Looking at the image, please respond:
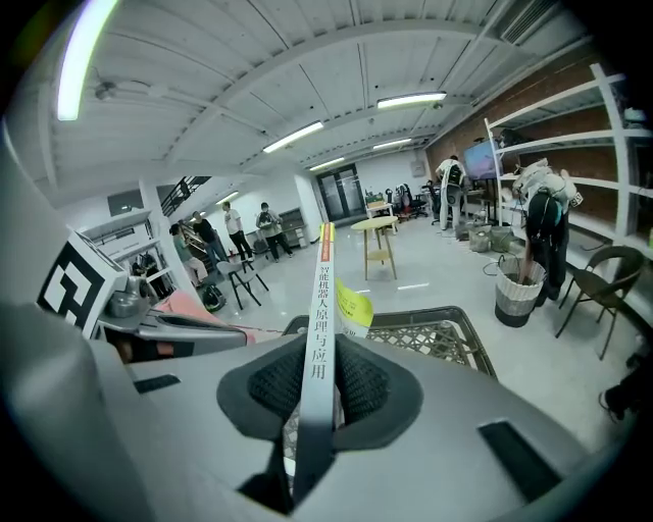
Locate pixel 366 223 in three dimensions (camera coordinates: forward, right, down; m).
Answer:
(1.934, 0.546, -0.455)

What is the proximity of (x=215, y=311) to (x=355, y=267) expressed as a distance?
8.460 ft

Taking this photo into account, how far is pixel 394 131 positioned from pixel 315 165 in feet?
9.29

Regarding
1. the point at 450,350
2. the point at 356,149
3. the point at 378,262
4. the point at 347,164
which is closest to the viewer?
the point at 450,350

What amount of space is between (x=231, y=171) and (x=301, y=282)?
3.44 m

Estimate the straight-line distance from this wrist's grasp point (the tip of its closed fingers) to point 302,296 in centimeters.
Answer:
211.4

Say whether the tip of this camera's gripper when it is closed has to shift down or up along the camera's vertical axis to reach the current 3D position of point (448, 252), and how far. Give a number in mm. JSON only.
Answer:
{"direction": "up", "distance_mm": 153}

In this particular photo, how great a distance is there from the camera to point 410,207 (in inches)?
184.67

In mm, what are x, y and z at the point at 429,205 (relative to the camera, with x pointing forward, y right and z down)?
(4796, 3780, -1936)

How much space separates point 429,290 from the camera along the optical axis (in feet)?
4.82

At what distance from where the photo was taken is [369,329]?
472 mm

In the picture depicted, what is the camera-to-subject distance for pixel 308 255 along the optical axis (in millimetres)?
4020

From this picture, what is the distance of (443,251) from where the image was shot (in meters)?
2.12

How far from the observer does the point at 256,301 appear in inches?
83.63

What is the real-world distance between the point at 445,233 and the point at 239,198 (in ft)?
21.00

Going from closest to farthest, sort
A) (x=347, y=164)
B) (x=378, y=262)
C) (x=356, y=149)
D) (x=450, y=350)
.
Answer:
(x=450, y=350), (x=378, y=262), (x=356, y=149), (x=347, y=164)

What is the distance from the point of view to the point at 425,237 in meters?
2.89

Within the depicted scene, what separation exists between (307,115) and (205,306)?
4056 millimetres

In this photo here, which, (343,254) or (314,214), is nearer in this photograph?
(343,254)

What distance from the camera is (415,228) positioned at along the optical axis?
3.59m

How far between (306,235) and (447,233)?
3977mm

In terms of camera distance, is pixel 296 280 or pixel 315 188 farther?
pixel 315 188

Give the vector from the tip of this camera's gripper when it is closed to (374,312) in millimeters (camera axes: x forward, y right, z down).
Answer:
(1333, 504, 482)

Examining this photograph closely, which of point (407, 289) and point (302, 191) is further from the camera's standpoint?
point (302, 191)

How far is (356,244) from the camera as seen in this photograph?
146.18 inches

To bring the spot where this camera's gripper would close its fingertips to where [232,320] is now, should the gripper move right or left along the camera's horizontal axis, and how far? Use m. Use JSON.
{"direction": "left", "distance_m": 1.343}

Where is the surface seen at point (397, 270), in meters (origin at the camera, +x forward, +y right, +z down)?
(2.036, 1.018, 0.168)
